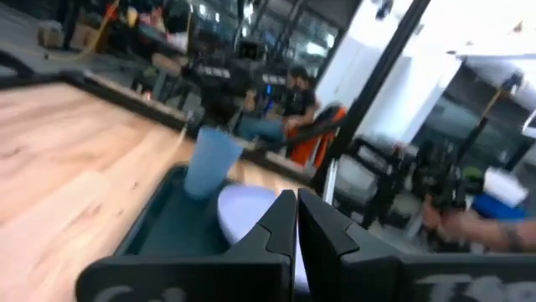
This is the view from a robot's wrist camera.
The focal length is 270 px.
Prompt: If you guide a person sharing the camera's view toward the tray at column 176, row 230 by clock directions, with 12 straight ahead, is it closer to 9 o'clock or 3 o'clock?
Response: 9 o'clock

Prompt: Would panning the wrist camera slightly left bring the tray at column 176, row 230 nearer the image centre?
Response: Yes

